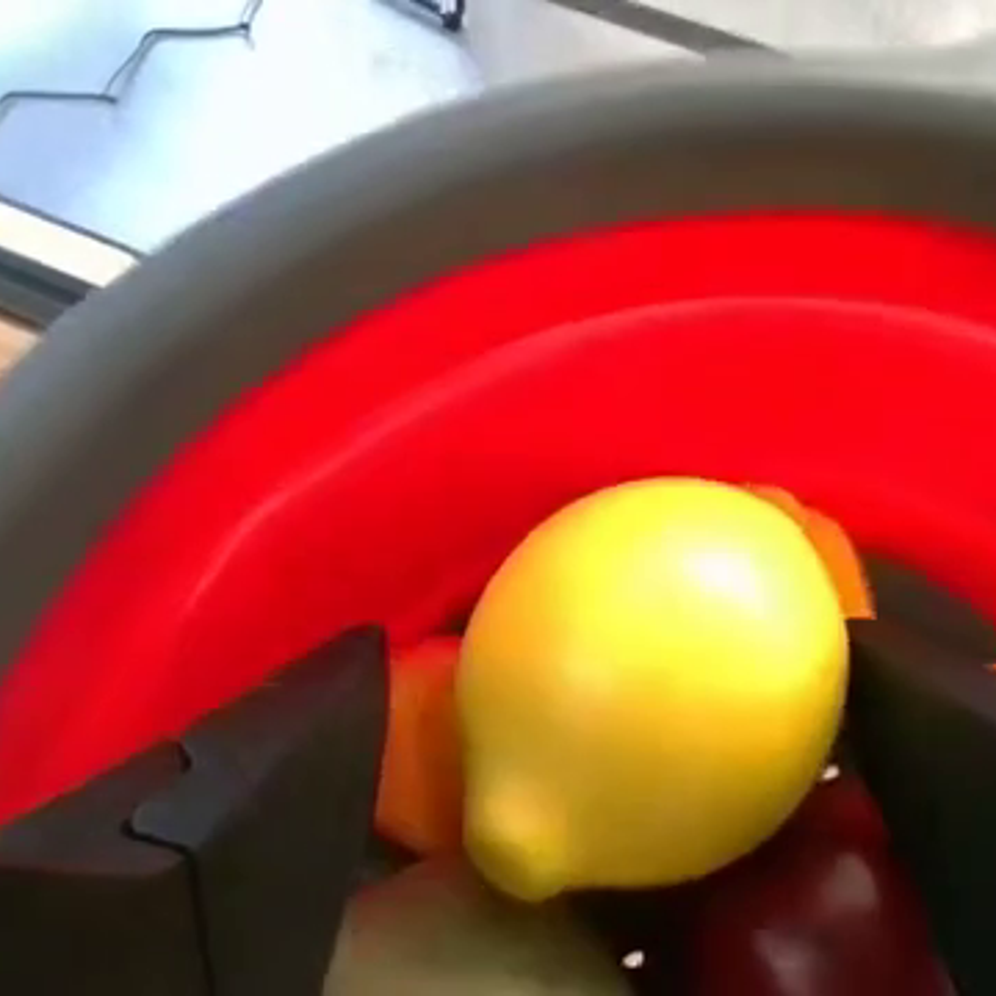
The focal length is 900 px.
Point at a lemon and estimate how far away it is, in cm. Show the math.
Pixel: (654, 648)
Edges: (640, 483), (664, 883)
Size in the image = sqrt((664 - 640)^2 + (883 - 483)^2) = 401 px
Real size ≈ 4.7 cm
Distance from the camera = focal length * real size / size in the image = 900 * 4.7 / 401 = 10.5 cm
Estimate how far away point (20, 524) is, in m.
0.079
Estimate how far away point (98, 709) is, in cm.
9.2
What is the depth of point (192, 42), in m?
1.616
